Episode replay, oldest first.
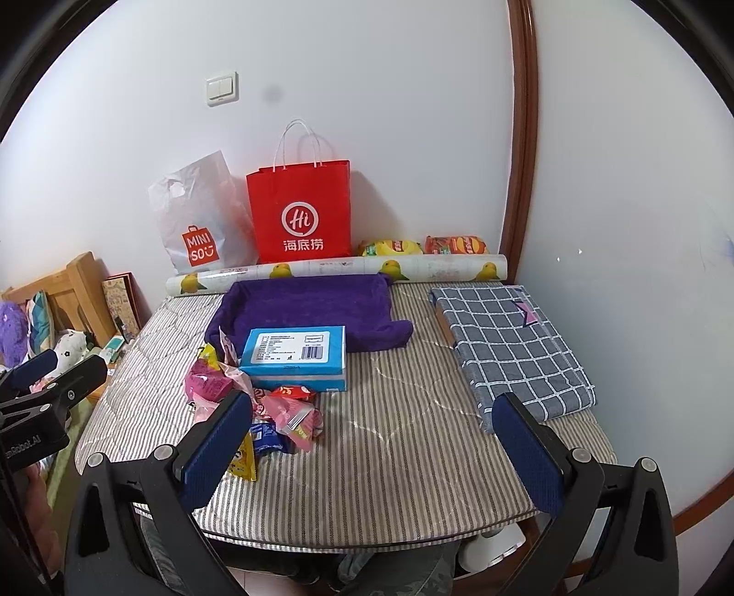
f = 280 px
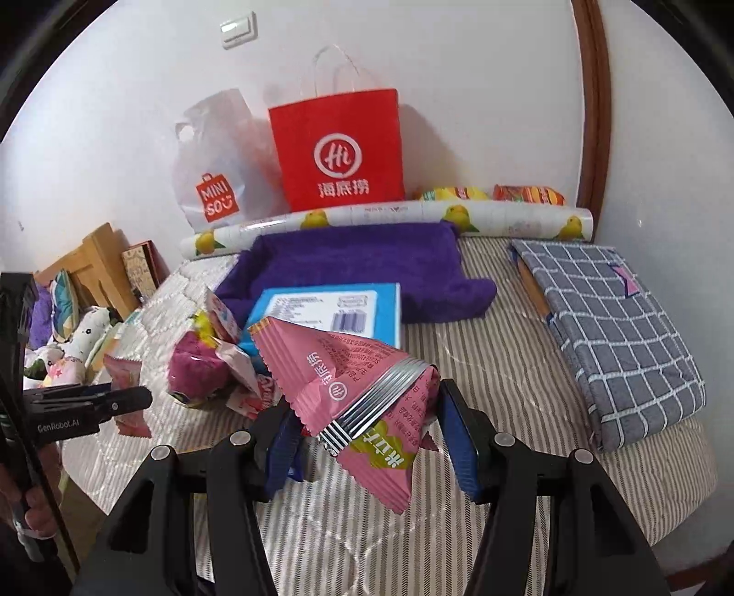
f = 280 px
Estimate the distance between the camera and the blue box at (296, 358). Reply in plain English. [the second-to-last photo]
Seen from the camera, the blue box at (296, 358) lies at a depth of 0.386 m.
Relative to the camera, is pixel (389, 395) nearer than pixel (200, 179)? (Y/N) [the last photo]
Y.
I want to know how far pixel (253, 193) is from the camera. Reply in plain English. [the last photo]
From the lens, pixel (253, 193) is about 0.483 m away.
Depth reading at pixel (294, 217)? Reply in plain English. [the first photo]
The picture puts pixel (294, 217) at a depth of 0.598 m.
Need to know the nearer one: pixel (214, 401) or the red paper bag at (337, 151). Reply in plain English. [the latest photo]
In the depth comparison of pixel (214, 401) and the red paper bag at (337, 151), the closer one is pixel (214, 401).
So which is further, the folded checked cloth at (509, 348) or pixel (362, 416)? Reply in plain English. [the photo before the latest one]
Comparing the folded checked cloth at (509, 348) with pixel (362, 416), the object at greater depth is the folded checked cloth at (509, 348).
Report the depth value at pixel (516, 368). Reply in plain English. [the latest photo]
Seen from the camera, pixel (516, 368) lies at a depth of 0.267 m.
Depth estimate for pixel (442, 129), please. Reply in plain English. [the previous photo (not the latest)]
Seen from the camera, pixel (442, 129) lies at a depth of 0.610 m.
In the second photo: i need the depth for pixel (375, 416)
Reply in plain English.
Relative to the camera, pixel (375, 416) sits at a depth of 0.085 m.
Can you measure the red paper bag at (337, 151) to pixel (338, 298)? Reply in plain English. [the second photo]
The Euclidean distance from the red paper bag at (337, 151) to pixel (338, 298) measures 0.312 m.
